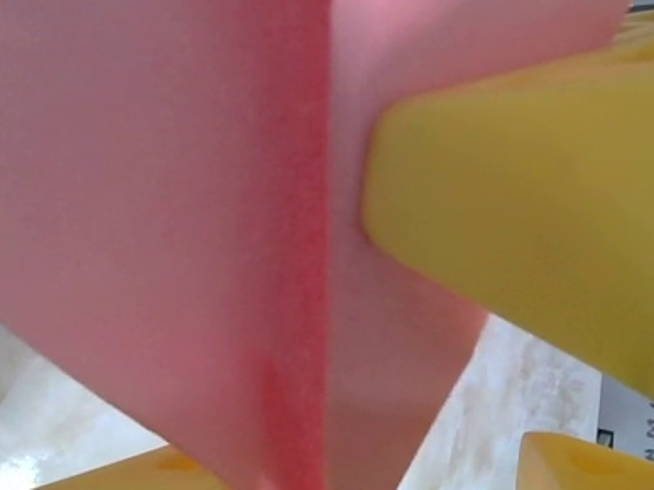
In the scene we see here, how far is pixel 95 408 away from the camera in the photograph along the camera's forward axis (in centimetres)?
12.1

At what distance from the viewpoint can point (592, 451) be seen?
0.08 m

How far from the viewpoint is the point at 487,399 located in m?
0.31

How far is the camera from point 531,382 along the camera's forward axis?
0.38 metres

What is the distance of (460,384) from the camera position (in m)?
0.28

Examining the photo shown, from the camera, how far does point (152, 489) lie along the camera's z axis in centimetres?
7.5

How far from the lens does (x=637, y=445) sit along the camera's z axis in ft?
2.33

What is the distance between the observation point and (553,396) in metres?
0.44

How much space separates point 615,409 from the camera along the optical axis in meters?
0.71

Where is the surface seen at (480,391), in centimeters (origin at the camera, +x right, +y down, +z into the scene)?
(7.0, 6.7, 30.2)

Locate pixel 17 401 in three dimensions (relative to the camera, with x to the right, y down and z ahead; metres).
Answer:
(-0.048, 0.024, 0.108)

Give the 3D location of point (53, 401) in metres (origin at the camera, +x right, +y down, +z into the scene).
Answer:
(-0.044, 0.025, 0.114)
